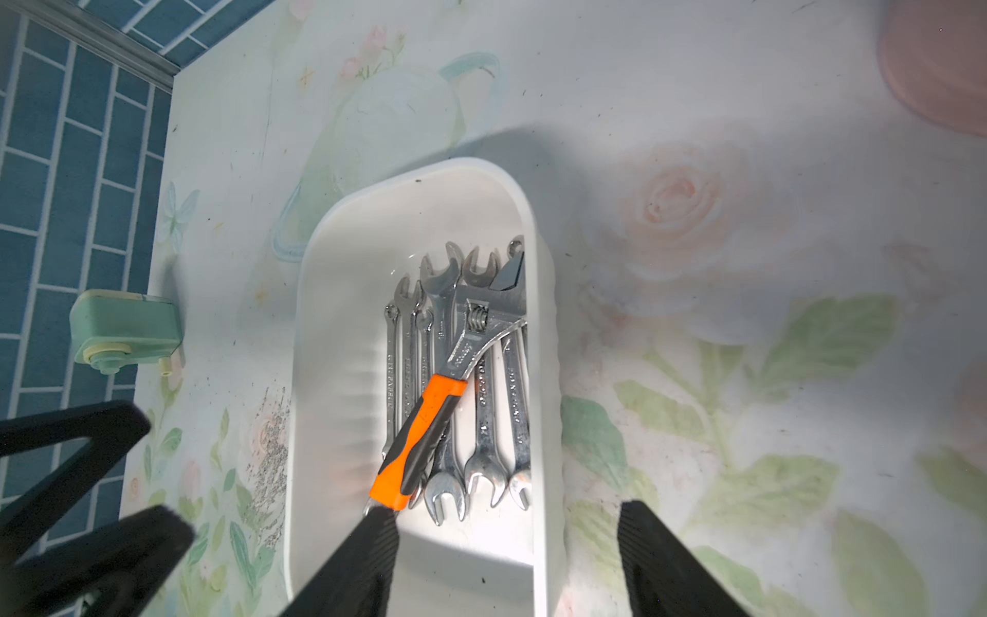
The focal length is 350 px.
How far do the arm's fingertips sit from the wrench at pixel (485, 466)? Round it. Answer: 0.13 metres away.
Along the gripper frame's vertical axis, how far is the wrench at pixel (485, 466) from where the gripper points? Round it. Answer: Move 0.09 metres down.
